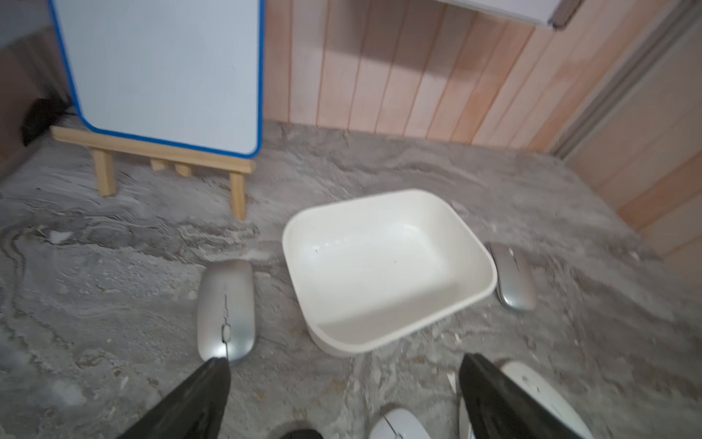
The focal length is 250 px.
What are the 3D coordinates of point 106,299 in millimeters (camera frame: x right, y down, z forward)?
(-252, 74, 260)

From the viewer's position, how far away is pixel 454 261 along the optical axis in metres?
0.342

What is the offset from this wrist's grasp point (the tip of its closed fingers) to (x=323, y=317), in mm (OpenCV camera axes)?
(-25, 51, 191)

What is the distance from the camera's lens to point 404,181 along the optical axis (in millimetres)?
474

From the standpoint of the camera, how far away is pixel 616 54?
541mm

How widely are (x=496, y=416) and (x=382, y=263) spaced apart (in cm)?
27.1

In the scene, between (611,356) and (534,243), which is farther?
(534,243)

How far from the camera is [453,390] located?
0.268 meters

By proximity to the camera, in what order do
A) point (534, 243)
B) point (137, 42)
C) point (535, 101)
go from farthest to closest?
point (535, 101), point (534, 243), point (137, 42)

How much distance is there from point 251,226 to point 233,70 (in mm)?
179

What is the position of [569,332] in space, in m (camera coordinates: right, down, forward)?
(0.310, 0.139, 0.339)

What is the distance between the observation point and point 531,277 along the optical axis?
37.5cm

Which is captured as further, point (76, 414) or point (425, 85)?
point (425, 85)

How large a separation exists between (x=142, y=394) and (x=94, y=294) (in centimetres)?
12.0

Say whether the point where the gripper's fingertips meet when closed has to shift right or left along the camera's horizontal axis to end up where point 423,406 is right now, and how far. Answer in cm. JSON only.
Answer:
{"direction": "right", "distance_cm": 8.1}

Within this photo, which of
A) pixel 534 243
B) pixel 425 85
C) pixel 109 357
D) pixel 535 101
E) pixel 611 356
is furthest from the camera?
pixel 535 101

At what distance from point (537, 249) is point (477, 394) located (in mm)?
449

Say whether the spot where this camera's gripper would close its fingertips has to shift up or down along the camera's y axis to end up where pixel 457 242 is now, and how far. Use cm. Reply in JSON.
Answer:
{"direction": "up", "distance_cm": 2.8}

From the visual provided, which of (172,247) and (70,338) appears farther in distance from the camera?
(172,247)

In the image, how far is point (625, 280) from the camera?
0.422 m

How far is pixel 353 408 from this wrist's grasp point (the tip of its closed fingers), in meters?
0.187

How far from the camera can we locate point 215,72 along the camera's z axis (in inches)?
10.55

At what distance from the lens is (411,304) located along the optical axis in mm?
316

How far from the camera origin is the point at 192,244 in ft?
1.034

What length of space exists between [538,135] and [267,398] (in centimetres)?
81.9

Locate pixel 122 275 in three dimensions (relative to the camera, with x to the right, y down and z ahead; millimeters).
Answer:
(-250, 53, 277)

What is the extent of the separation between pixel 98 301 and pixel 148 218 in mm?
109
